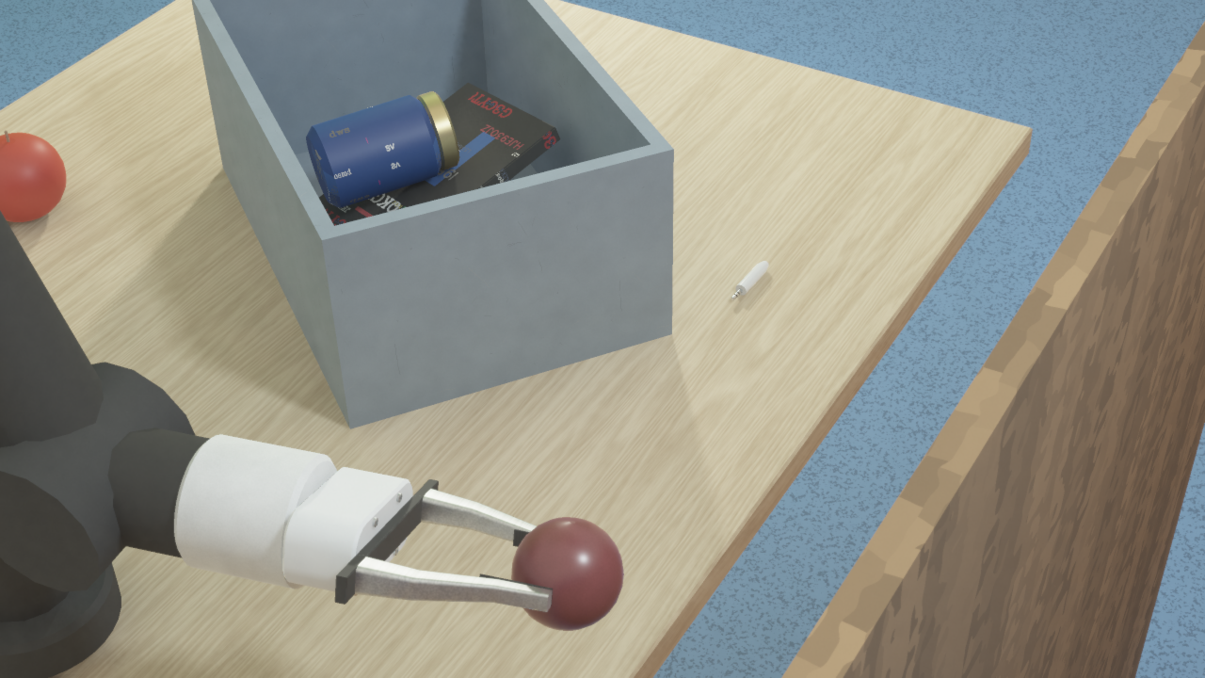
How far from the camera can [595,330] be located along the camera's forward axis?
129.9 centimetres

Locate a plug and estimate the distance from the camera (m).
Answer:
(750, 279), 1.372 m

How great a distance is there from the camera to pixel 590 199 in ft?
4.010

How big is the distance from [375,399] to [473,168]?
21.4 centimetres

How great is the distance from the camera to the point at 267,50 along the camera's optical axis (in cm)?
146.4

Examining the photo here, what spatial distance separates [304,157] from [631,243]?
403 mm

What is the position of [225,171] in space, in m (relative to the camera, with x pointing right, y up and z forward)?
(-0.333, 0.147, 1.519)

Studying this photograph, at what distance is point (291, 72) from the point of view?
1486mm

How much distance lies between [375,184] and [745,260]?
310mm

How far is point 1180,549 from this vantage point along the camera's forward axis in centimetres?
211.7

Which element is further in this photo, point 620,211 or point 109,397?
point 620,211

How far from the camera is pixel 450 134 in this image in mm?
1317

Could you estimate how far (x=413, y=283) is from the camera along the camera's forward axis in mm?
1202

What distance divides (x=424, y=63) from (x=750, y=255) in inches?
13.94

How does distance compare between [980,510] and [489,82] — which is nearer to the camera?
[980,510]

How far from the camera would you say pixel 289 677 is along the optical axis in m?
1.078

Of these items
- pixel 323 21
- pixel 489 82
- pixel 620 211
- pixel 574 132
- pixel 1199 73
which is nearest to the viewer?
pixel 1199 73

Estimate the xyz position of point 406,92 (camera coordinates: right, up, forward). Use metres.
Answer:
(-0.176, 0.221, 1.545)
